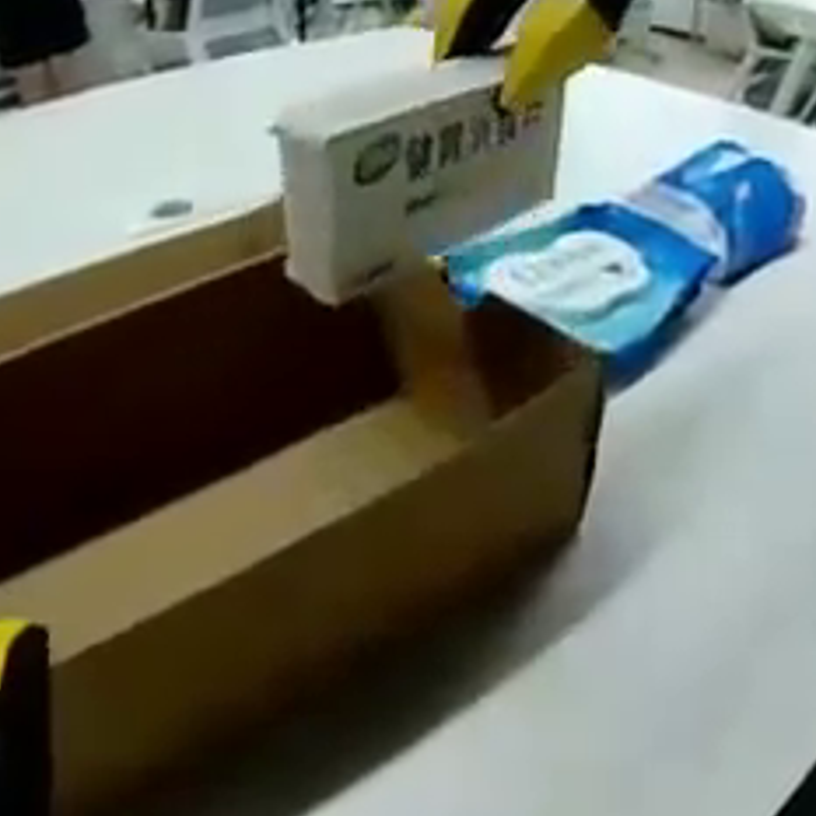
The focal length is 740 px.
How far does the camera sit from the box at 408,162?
roughly 9.4 inches
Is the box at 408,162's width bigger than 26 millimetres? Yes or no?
yes
